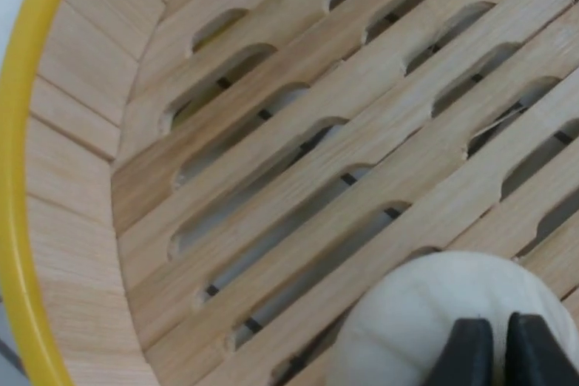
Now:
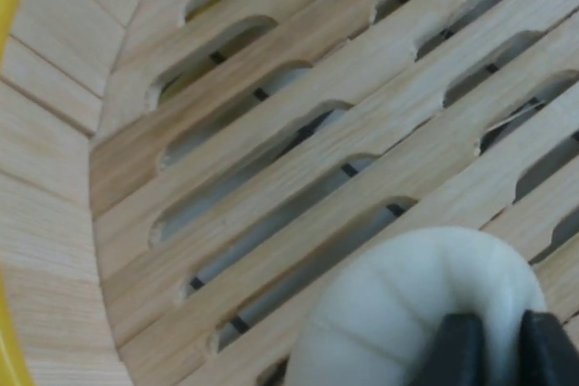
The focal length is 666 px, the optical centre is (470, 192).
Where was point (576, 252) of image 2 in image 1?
[559, 243]
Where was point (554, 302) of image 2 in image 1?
[542, 289]
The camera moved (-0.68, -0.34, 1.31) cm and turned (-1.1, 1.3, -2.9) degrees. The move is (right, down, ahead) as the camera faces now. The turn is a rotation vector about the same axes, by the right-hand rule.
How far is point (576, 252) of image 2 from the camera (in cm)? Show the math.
Same point in image 1: (559, 243)
Lens distortion: small
Corrected for the turn = (559, 243) rotated by (1.1, -1.3, 2.9) degrees = (541, 234)
Parallax in x = 541 - 576 = -35 px
Pixels from centre = 541 - 470 = 71 px
Depth = (focal length * move right - pixels from centre * move ahead) / parallax = (666 * (-0.68) - 71 * 1.31) / (-35) = (-452.88 - 93.01) / (-35) = -545.89 / (-35) = 15.6 cm
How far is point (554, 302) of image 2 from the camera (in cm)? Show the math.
Same point in image 1: (542, 289)
Lens distortion: small
Corrected for the turn = (542, 289) rotated by (1.1, -1.3, 2.9) degrees = (522, 279)
Parallax in x = 522 - 554 = -32 px
Pixels from centre = 522 - 470 = 52 px
Depth = (focal length * move right - pixels from centre * move ahead) / parallax = (666 * (-0.68) - 52 * 1.31) / (-32) = (-452.88 - 68.12) / (-32) = -521 / (-32) = 16.3 cm
